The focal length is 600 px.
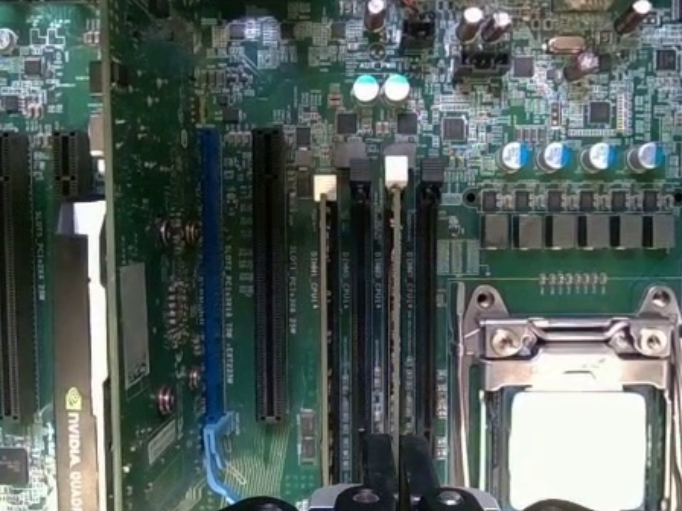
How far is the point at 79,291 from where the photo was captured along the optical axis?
0.404 feet

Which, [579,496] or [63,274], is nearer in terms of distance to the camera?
[63,274]

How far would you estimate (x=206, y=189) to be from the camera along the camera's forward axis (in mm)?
188

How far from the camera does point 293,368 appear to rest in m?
0.192

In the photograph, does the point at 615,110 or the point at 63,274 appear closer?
the point at 63,274

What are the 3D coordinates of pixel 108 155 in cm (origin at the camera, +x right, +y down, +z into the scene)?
(-4.6, -2.0, 12.0)

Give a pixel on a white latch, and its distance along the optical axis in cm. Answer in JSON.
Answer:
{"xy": [396, 172], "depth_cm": 17.0}

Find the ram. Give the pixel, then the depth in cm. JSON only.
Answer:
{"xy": [396, 356], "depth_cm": 18.8}

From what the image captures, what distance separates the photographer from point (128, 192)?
0.419 ft

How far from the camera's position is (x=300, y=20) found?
18.9 centimetres

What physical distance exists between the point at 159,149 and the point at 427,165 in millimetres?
73

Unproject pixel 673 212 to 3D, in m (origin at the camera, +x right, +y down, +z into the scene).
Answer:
(0.106, -0.014, 0.188)

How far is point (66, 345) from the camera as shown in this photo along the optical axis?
0.404 ft

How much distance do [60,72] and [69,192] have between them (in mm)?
38

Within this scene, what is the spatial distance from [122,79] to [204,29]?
0.075 m

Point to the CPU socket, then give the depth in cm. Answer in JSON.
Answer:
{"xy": [579, 431], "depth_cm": 18.4}

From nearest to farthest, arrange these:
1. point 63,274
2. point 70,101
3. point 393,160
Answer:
point 63,274, point 393,160, point 70,101

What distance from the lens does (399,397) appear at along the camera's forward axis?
0.188 metres

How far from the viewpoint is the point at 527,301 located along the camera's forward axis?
0.189m
